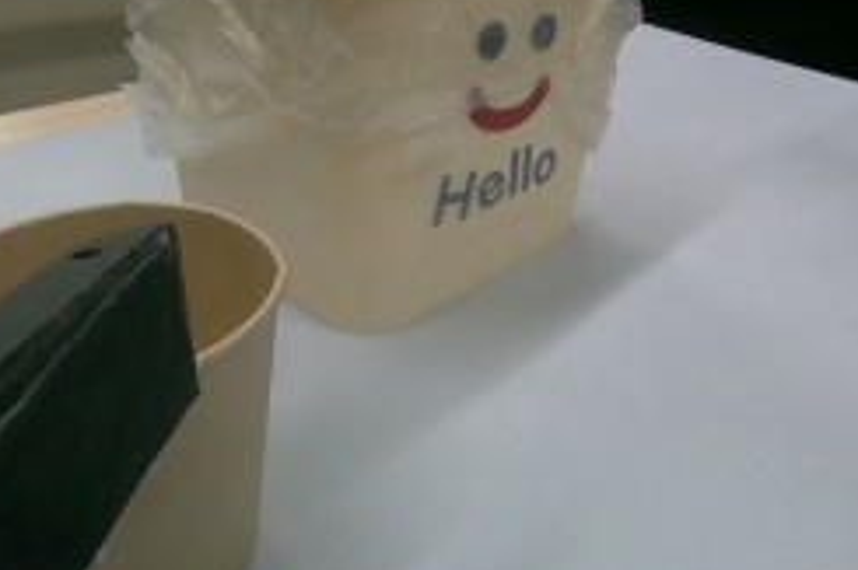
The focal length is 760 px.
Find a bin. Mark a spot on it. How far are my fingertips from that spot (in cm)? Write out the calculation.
Where the fingertips would meet: at (544, 250), depth ≈ 11.4 cm
Bin: at (383, 8), depth ≈ 21.7 cm
Forward = object depth − fingertip depth = 21.7 − 11.4 = 10.3 cm
Right of the fingertips ≈ -3.7 cm
Down from the fingertips ≈ -6.2 cm
Straight-line distance = √(forward² + right² + down²) = √(10.3² + (-3.7)² + (-6.2)²) = 12.6 cm
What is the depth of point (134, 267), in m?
0.078
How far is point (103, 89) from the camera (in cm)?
152.0
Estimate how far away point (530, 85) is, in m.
0.279
